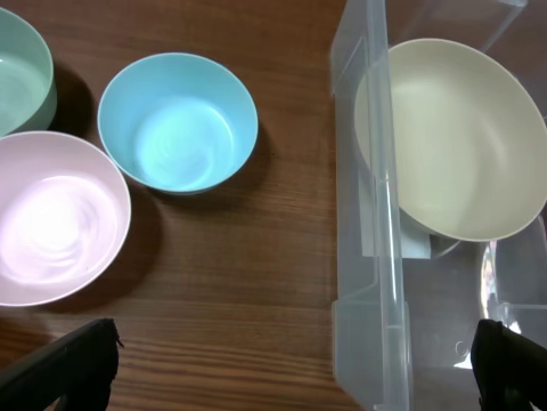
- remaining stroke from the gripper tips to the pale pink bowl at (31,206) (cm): 18.1
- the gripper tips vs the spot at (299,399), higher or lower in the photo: higher
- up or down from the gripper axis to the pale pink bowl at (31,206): down
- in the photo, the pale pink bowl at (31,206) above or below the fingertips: above
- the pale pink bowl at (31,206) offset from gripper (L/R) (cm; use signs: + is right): -20.4
